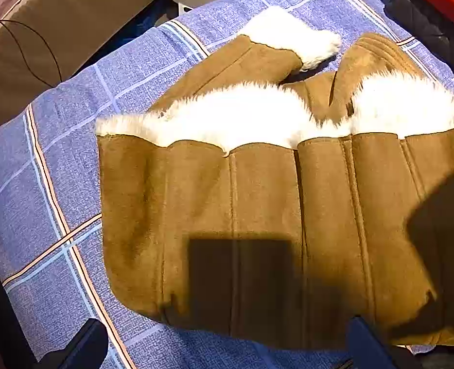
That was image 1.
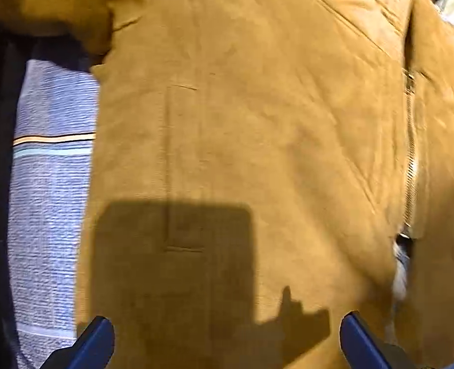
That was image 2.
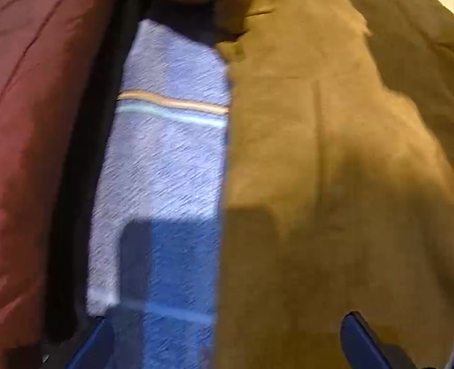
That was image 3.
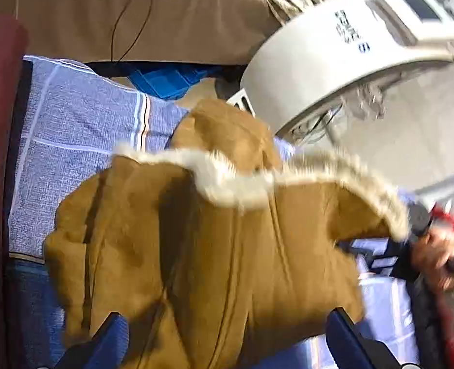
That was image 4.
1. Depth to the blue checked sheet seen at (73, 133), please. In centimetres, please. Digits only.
36.0
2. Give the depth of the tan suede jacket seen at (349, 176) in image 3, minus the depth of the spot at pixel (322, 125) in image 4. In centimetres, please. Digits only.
-138.5
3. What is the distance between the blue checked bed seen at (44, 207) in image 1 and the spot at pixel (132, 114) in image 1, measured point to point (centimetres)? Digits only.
18.6
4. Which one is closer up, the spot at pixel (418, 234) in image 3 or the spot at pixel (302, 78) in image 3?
spot at pixel (418, 234) in image 3
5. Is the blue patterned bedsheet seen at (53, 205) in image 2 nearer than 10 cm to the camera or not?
No.
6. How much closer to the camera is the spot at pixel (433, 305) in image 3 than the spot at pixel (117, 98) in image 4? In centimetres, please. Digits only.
24.7
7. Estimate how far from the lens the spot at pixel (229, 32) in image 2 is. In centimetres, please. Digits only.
24.5
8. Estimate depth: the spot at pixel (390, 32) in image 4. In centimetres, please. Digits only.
81.5
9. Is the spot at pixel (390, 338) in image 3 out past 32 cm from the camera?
No.
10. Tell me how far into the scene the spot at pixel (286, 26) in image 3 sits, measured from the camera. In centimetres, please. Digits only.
24.7
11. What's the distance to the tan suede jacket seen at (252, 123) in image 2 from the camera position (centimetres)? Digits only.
21.7
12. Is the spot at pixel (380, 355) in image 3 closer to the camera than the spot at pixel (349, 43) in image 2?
Yes.
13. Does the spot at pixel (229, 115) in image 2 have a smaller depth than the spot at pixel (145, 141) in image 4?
Yes.
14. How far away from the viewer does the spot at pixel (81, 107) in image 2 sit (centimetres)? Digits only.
25.3
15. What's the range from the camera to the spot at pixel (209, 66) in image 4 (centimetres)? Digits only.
149.5
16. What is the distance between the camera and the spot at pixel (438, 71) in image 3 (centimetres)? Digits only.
25.3
